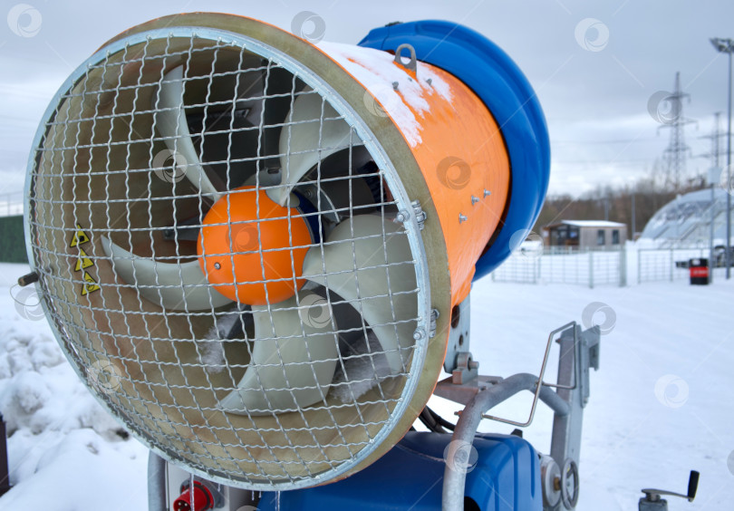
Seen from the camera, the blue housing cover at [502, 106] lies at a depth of 223.1 cm.
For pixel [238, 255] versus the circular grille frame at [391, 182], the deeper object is pixel [238, 255].
